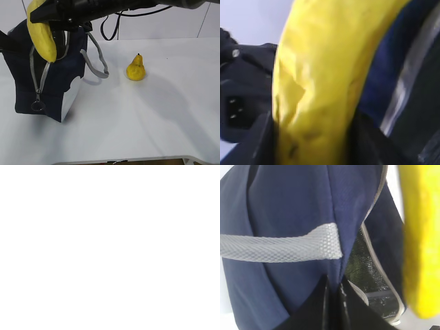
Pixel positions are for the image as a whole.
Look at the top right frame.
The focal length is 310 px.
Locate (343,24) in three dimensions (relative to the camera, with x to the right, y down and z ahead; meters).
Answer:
(0.004, -0.017, 0.091)

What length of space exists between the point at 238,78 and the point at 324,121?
4.54 inches

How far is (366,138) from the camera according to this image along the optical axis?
0.096 m

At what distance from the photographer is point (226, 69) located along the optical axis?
0.202 meters

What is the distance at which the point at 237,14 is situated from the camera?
85.6cm

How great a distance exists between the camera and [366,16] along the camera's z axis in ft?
0.298

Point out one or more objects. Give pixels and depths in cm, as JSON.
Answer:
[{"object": "banana", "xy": [320, 71], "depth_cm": 9.4}]

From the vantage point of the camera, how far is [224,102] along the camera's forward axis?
194mm

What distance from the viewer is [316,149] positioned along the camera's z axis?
99 mm

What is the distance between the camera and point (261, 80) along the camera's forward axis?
204mm

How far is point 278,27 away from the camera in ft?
3.006

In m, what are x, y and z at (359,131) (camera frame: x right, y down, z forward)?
(0.009, 0.016, 0.100)

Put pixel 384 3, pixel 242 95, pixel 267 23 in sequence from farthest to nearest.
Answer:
1. pixel 267 23
2. pixel 242 95
3. pixel 384 3

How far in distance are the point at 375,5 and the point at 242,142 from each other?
5.7cm

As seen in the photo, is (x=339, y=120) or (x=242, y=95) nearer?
(x=339, y=120)

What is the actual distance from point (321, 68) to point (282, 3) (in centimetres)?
84.2

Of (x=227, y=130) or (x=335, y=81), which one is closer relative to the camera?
(x=335, y=81)
